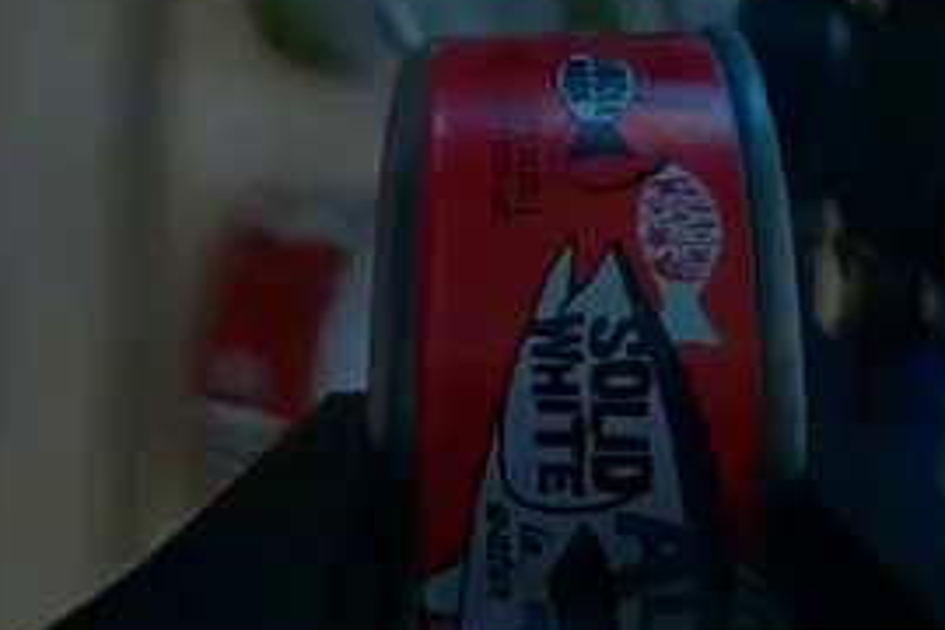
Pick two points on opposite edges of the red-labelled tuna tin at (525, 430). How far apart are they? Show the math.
Physical size ≈ 3.3 cm
Edges: (376, 430), (799, 430)
Apparent size = 799 - 376 = 423 px
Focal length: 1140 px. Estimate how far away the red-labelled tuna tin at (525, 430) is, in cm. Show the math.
Distance from the camera = focal length * physical size / apparent size = 1140 * 3.3 / 423 = 8.9 cm
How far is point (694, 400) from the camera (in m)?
0.089
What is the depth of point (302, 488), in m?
0.082
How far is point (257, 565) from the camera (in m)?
0.070
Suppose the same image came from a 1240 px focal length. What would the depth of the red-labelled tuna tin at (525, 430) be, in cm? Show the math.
Distance from the camera = focal length * physical size / apparent size = 1240 * 3.3 / 423 = 9.7 cm
